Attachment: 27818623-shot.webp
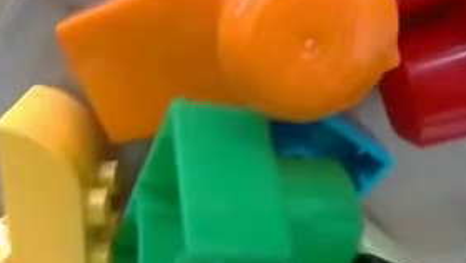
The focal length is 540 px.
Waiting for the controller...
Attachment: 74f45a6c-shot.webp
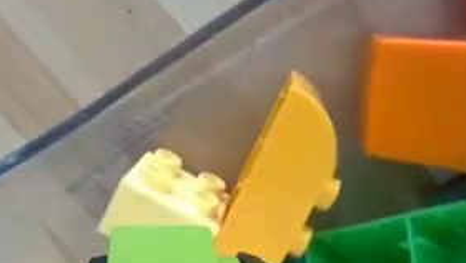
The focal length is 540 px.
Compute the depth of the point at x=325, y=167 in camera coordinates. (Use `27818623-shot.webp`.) Close to 10.7 cm.
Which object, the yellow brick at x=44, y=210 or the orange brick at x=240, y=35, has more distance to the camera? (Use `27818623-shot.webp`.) It would be the yellow brick.
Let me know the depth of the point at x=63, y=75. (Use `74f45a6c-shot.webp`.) I'd say 18.6 cm.
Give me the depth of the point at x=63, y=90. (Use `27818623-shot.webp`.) The camera is 14.8 cm from the point at x=63, y=90.
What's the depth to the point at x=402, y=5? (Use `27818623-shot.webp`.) It's about 11.5 cm away.
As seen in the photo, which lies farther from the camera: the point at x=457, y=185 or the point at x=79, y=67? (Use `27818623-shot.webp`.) Probably the point at x=457, y=185.
